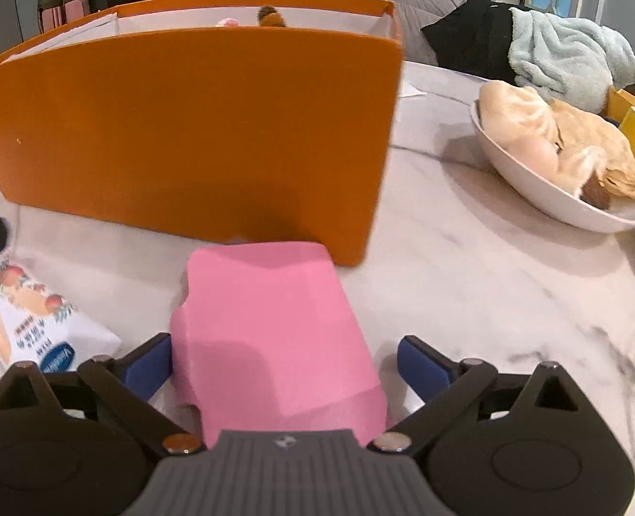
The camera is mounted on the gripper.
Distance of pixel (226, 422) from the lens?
0.103 m.

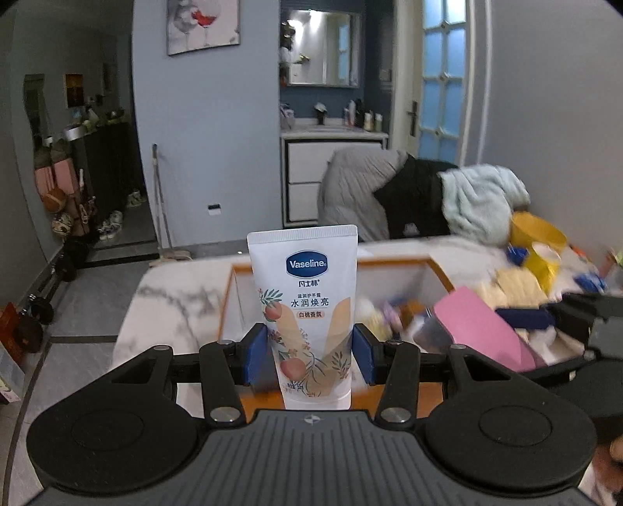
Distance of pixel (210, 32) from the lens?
1.134 m.

